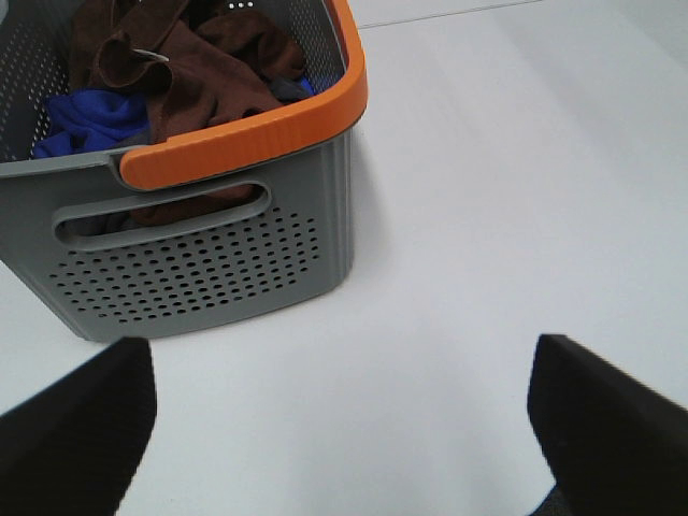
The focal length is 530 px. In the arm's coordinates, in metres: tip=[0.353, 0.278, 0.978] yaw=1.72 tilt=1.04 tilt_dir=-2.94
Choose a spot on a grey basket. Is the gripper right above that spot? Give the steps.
Grey basket: at (205, 274)
Where the gripper would land: below the image
Offset right in the image ≈ -0.103 m
Offset up in the image ≈ 0.154 m
Image right, in the arm's axes = (cos(yaw), sin(yaw)) = (cos(1.72), sin(1.72)) = (-0.149, 0.989)
Image up, in the arm's axes = (-sin(yaw), cos(yaw)) = (-0.989, -0.149)
Move = offset right × image right + offset up × image up = -0.103 × (-0.149, 0.989) + 0.154 × (-0.989, -0.149) = (-0.137, -0.125) m
Goal = tip + move = (0.353, 0.278) + (-0.137, -0.125) = (0.216, 0.153) m
Length of the move = √((-0.137)² + (-0.125)²) = 0.185 m
Lined up (within 0.02 m)? 0.185 ≥ 0.02, so no
